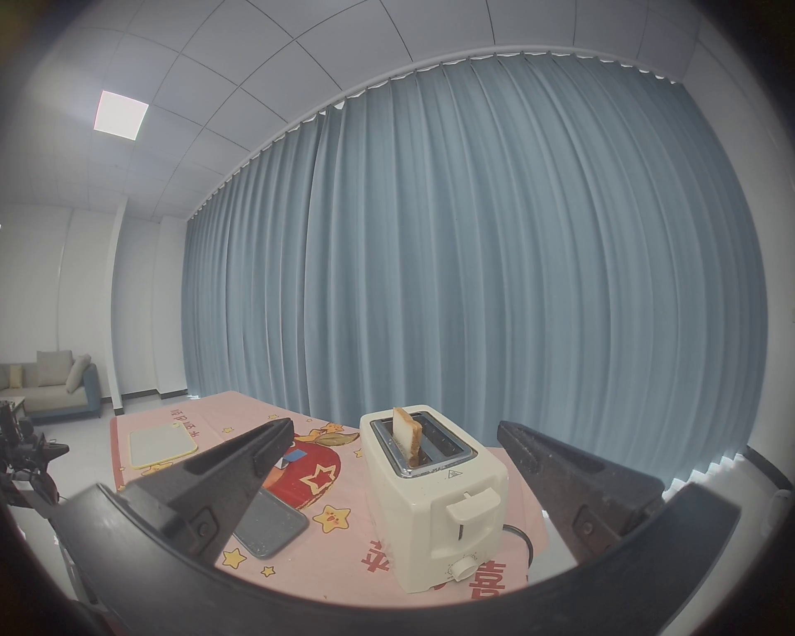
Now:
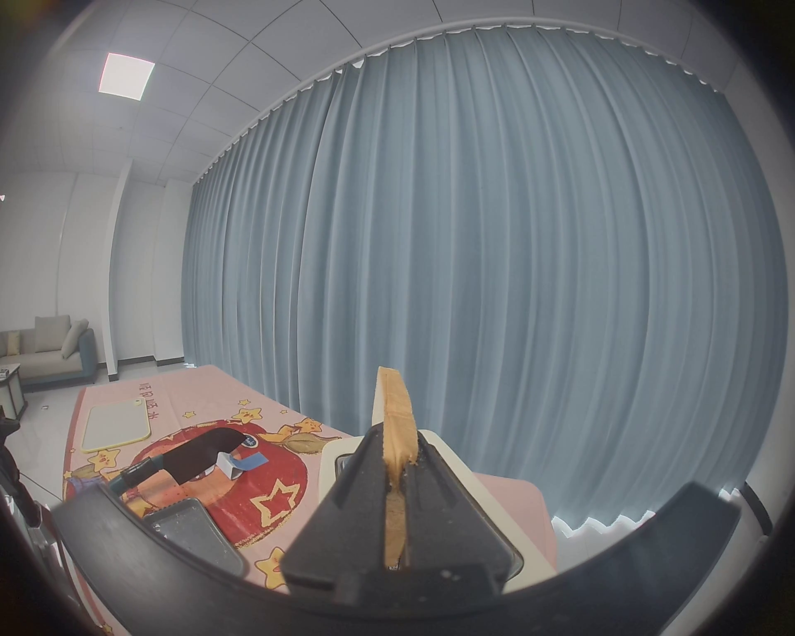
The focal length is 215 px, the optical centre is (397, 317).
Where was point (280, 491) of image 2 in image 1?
[321, 471]
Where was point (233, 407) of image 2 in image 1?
[265, 421]
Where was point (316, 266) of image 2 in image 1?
[319, 296]
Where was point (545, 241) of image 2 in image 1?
[513, 260]
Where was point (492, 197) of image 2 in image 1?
[465, 227]
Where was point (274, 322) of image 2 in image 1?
[281, 348]
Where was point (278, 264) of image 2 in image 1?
[282, 295]
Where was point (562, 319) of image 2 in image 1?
[533, 323]
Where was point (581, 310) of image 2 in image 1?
[549, 314]
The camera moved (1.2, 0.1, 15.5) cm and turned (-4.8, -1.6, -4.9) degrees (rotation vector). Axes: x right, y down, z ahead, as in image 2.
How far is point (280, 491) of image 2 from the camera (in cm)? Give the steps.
Match in image 1: (321, 471)
Lens distortion: too large to triangulate
Depth by eye: about 25.9 cm
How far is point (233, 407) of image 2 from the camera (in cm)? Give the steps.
Match in image 1: (265, 421)
Lens distortion: too large to triangulate
Depth by eye: about 47.8 cm
